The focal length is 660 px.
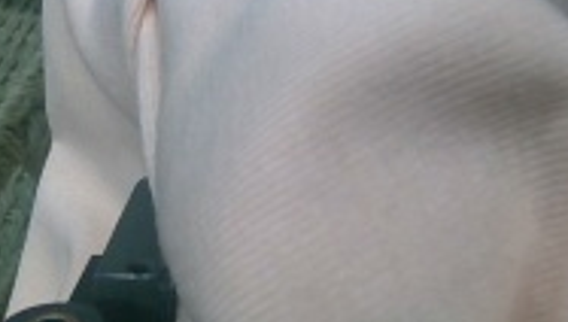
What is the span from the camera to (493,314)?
60mm

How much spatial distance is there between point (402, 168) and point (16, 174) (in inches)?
7.61

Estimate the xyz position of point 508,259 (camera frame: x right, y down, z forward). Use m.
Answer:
(0.021, 0.009, 0.062)

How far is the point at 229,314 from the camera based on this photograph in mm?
60

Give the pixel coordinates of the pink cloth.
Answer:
(372, 159)

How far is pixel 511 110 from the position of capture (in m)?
0.062

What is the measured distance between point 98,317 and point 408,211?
0.039m

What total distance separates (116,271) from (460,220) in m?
0.046

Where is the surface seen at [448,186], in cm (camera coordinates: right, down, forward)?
(1.5, 0.2, 6.2)

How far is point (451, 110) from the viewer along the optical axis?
0.062 m

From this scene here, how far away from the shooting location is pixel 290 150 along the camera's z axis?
0.060 metres

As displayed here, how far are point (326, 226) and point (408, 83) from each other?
0.015m

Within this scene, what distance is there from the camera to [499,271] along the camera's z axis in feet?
0.201

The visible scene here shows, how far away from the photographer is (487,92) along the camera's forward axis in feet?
0.202

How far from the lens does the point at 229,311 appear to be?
0.197 feet
